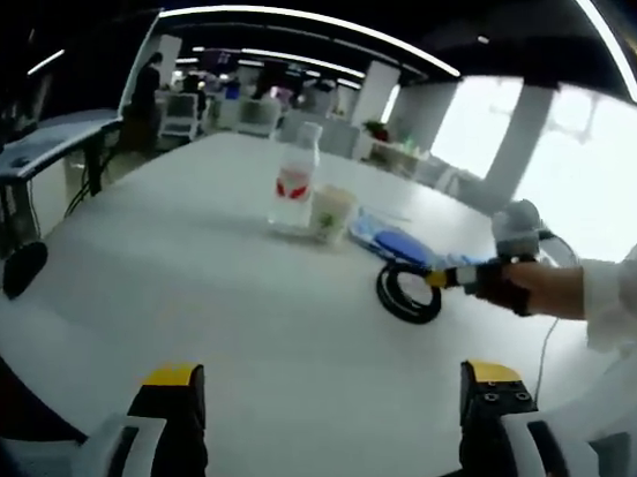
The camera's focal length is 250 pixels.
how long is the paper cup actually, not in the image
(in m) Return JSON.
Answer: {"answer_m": 0.095}
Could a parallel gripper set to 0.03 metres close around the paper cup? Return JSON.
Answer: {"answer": false}
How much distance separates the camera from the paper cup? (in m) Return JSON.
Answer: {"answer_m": 0.352}
